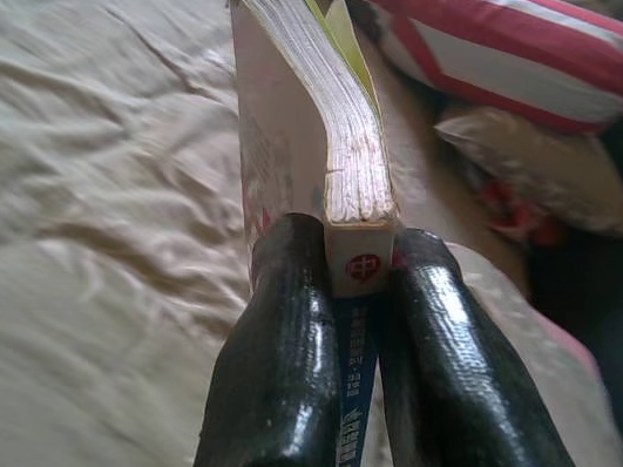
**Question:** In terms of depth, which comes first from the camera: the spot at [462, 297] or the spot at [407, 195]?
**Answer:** spot at [462, 297]

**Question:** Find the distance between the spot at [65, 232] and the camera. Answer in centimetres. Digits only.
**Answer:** 38.0

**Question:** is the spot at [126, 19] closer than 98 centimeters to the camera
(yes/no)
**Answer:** Yes.

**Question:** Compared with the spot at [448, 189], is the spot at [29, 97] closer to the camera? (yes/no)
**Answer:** Yes.

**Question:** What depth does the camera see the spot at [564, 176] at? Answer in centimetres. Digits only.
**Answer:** 88.5

